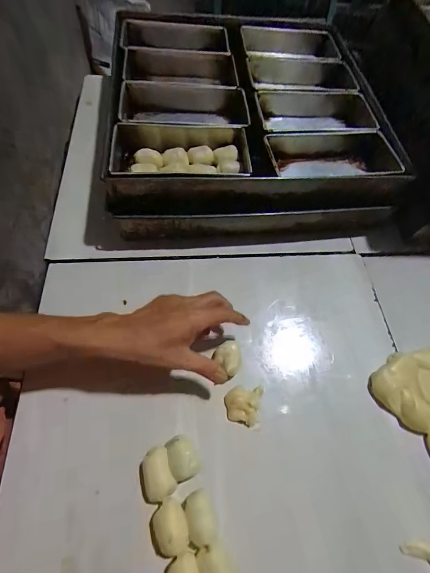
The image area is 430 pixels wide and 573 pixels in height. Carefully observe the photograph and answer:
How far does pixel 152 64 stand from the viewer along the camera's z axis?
0.55 metres

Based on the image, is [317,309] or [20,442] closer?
[20,442]

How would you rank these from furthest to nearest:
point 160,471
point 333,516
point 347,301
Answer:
point 347,301 > point 333,516 > point 160,471

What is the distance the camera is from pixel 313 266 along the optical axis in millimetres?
488

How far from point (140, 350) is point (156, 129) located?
13.43 inches

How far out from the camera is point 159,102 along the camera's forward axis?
1.705 ft

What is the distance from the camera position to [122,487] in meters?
0.38

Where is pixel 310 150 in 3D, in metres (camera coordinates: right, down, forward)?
(0.168, -0.240, 0.505)

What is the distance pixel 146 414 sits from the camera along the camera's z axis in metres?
0.42

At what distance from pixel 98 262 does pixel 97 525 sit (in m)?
0.33

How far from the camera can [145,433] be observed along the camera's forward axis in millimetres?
411

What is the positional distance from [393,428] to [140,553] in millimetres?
342

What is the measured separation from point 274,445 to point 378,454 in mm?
133

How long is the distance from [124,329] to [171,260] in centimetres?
17.8

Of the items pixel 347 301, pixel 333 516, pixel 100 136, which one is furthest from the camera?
pixel 100 136

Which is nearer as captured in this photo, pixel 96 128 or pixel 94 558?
pixel 94 558

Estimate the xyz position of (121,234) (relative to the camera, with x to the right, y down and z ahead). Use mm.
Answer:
(-149, -84, 469)

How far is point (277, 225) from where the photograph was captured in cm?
46.7

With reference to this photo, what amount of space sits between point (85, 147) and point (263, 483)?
79.2 cm

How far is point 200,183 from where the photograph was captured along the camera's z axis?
39.4 centimetres

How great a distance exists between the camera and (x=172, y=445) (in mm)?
331

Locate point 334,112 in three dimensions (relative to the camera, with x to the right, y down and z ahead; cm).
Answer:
(22.9, -33.4, 54.9)

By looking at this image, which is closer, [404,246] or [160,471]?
[160,471]
